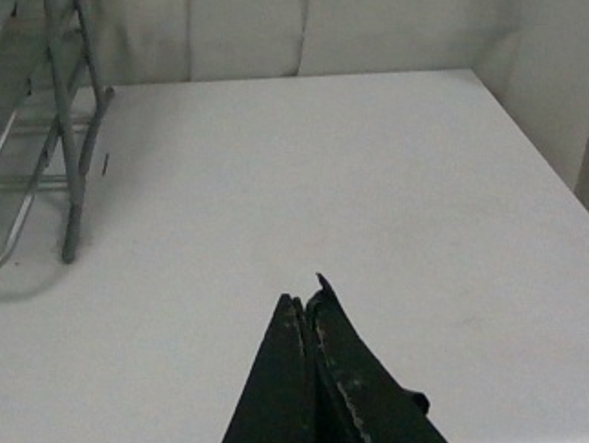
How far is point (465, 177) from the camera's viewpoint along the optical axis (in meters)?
0.645

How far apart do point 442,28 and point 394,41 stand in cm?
4.9

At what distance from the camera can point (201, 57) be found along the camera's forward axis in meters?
0.742

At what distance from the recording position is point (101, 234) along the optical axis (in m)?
0.556

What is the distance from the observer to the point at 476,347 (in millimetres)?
486

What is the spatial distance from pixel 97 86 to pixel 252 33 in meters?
0.168

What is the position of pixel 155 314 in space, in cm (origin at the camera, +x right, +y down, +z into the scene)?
(-9.4, 6.2, 49.2)

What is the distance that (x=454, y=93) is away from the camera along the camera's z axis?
77.5cm

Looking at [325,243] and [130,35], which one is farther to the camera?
[130,35]

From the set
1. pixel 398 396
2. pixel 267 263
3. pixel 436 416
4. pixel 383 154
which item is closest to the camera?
pixel 398 396

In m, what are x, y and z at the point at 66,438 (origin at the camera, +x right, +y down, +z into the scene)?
(-0.128, 0.122, 0.410)

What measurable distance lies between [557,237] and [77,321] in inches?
14.27

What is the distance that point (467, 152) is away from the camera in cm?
67.8

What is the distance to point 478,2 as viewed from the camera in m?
0.743

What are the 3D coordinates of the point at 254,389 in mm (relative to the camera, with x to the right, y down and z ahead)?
(-5, 18, 81)

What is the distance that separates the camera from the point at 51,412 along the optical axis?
1.387 ft

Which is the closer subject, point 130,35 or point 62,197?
point 62,197

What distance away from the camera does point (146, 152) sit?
0.653m

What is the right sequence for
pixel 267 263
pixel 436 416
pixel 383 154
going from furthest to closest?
pixel 383 154, pixel 267 263, pixel 436 416

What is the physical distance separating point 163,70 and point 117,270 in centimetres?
30.0

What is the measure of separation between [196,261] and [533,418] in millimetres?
243

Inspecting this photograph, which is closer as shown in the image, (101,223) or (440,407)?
(440,407)

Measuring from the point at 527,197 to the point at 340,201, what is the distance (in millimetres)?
156
